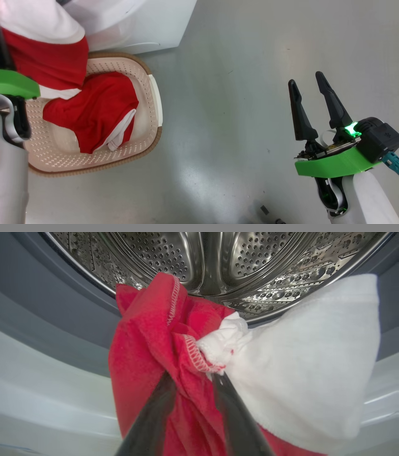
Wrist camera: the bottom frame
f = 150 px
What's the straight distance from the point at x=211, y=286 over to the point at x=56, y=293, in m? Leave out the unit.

0.366

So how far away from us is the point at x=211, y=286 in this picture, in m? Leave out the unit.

0.421

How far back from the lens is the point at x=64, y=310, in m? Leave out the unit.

0.119

